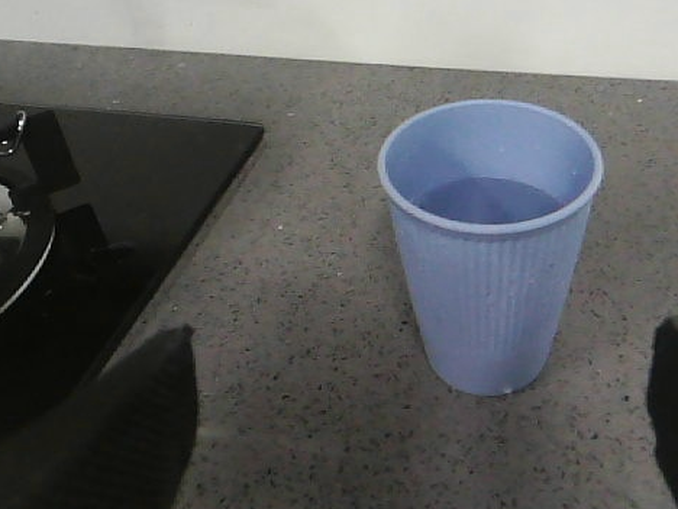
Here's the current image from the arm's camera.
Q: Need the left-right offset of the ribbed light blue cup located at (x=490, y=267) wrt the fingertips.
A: Right by 22 mm.
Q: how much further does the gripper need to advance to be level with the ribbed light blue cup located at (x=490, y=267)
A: ~119 mm.
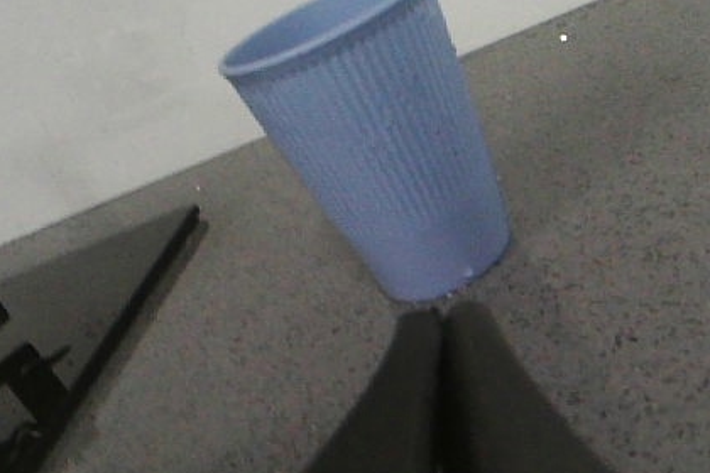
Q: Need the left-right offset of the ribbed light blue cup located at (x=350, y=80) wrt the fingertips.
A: Left by 30 mm.
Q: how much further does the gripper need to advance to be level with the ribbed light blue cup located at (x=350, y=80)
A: ~153 mm.
